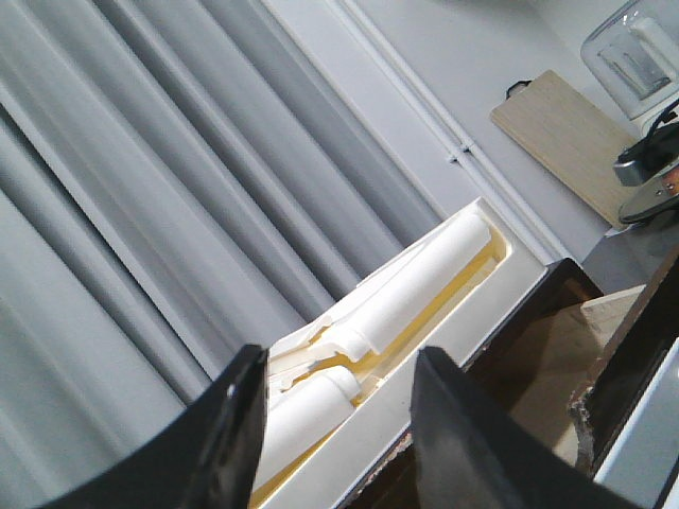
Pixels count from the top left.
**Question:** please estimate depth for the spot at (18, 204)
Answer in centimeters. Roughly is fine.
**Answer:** 77 cm

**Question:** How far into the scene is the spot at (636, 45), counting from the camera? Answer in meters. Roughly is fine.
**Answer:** 1.09 m

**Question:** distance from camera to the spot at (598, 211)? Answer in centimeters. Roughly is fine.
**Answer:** 116 cm

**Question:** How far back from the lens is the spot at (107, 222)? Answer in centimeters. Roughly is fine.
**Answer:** 78 cm

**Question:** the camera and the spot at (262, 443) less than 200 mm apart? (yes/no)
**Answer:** yes

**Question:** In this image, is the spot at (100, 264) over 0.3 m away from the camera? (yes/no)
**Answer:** yes

